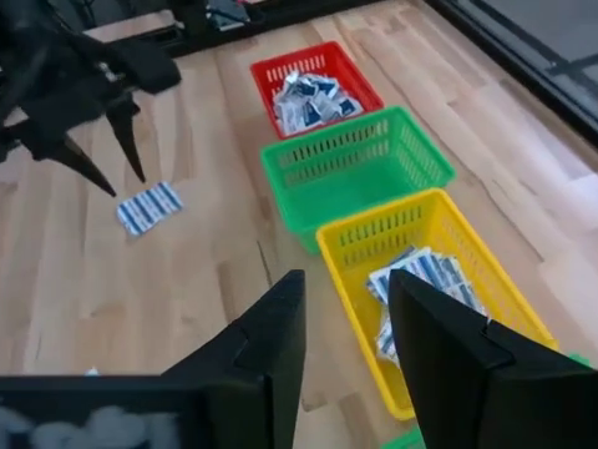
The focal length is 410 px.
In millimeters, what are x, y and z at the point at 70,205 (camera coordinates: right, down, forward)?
(-261, -22, 474)

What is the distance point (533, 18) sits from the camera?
6.928ft

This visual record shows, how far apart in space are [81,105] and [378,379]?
286 mm

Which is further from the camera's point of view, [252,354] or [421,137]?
[421,137]

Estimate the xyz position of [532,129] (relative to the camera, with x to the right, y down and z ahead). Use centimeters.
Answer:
(25.9, -10.6, 43.4)

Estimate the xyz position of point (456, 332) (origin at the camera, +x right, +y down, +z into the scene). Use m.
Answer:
(0.027, 0.019, 0.069)

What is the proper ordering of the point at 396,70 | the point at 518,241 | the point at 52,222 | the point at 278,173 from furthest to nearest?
the point at 396,70
the point at 52,222
the point at 278,173
the point at 518,241

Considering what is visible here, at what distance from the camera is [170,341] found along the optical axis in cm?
35.2

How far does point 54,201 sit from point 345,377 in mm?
391

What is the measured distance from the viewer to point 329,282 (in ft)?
1.19

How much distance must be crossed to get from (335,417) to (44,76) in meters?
0.33

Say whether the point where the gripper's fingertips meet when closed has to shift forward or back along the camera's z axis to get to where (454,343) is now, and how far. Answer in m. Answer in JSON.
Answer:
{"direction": "back", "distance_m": 0.042}

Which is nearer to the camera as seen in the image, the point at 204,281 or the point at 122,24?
the point at 204,281

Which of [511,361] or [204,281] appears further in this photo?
[204,281]

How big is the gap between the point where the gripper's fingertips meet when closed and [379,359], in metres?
0.22

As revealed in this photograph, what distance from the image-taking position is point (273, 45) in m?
0.63

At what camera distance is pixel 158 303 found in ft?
1.23

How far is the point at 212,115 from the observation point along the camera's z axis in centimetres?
53.8

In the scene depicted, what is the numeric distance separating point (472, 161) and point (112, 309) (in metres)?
0.39

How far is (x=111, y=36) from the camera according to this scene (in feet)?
2.36

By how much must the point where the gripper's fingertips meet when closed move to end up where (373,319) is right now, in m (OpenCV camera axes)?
(0.045, 0.060, 0.220)

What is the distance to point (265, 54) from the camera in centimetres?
61.4

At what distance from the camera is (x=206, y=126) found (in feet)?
1.73

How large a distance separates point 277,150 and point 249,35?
351 mm

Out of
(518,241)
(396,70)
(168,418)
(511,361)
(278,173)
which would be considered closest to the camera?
(168,418)

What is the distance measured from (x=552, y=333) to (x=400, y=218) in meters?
0.15

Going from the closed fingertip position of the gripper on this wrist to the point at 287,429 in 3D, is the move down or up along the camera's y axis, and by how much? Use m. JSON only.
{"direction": "down", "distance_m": 0.020}
